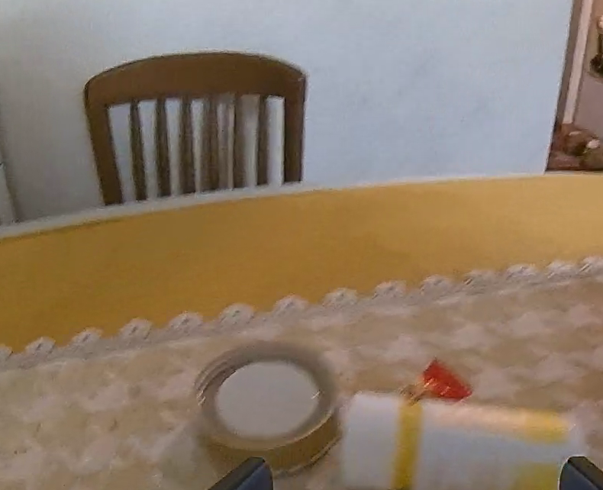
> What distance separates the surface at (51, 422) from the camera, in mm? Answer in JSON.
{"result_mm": 297}
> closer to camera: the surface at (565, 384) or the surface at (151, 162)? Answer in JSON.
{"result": "surface at (565, 384)"}
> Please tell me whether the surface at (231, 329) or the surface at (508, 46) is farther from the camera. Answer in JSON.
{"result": "surface at (508, 46)"}
